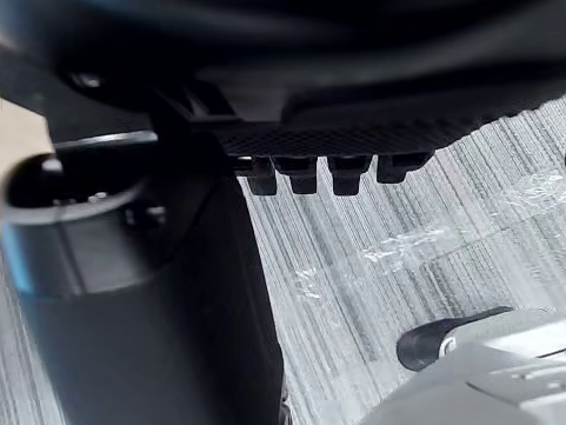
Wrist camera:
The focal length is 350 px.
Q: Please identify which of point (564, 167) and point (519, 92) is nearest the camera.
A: point (519, 92)
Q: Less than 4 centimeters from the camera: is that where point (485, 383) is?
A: No
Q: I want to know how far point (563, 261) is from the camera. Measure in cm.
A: 47.5
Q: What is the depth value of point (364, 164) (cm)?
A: 11.7
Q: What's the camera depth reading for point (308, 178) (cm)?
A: 13.3
